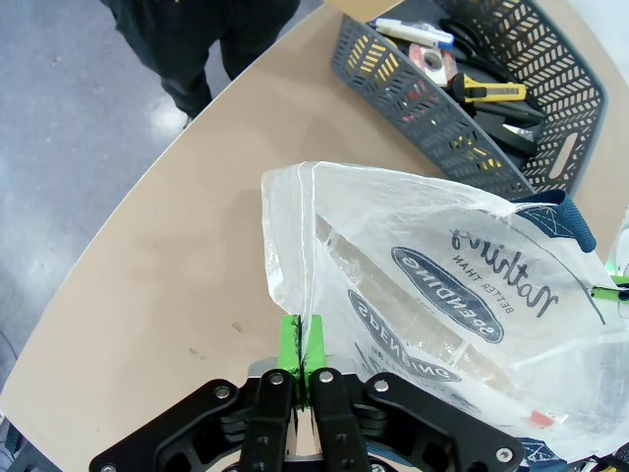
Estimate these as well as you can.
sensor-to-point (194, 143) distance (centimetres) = 37
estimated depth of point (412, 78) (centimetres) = 29
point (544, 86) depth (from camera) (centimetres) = 38
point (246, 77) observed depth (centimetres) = 37
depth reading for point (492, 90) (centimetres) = 38
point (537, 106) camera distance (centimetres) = 42
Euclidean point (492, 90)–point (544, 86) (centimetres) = 9
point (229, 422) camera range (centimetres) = 9
